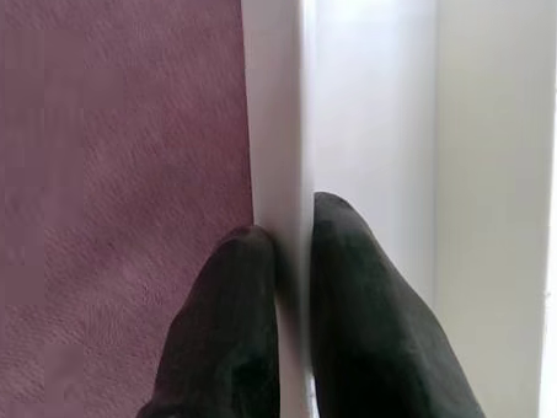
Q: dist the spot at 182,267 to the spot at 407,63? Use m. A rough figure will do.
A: That's roughly 0.09 metres.
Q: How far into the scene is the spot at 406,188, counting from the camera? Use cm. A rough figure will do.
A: 15 centimetres, roughly.
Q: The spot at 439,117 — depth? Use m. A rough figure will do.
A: About 0.15 metres from the camera.
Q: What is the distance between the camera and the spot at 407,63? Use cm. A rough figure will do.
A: It's about 15 centimetres away.
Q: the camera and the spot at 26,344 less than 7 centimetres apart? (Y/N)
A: N.
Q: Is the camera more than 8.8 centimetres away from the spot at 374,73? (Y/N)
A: Y.
